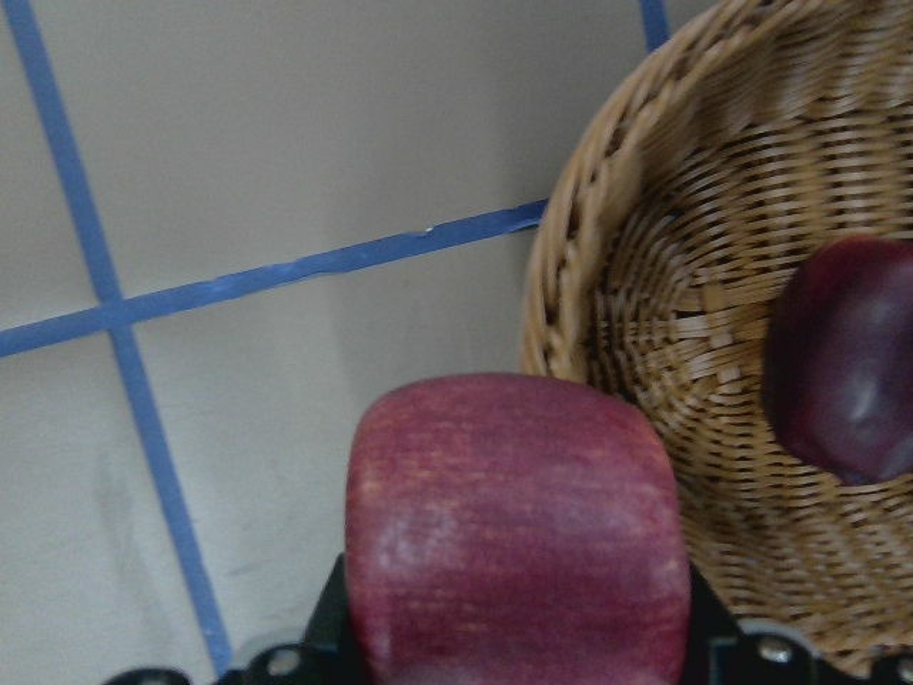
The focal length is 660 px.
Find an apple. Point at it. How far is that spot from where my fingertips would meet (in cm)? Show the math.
Where the fingertips would meet: pixel (508, 581), depth ≈ 16.0 cm
Apple: pixel (518, 557), depth ≈ 12.0 cm
Forward = object depth − fingertip depth = 12.0 − 16.0 = -4.0 cm
Right of the fingertips ≈ -0.1 cm
Down from the fingertips ≈ -1.9 cm
Total distance = √(forward² + right² + down²) = √((-4.0)² + (-0.1)² + (-1.9)²) = 4.4 cm
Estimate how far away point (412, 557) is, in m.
0.120
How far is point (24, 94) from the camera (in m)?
0.247
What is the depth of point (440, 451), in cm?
12.7
